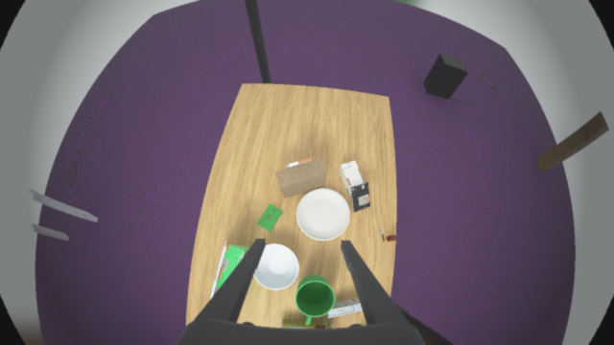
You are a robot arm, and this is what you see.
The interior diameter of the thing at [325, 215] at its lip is 13.9 cm.
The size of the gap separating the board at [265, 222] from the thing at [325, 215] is 4.0 cm.
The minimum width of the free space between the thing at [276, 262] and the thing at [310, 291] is 1.6 cm.
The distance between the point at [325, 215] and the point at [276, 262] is 18.7 cm.
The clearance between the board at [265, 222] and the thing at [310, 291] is 15.6 cm.
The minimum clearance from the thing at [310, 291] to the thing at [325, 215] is 9.5 cm.
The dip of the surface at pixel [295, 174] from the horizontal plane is 0°.
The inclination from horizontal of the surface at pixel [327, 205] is 0°.
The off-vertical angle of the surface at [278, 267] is 89°.
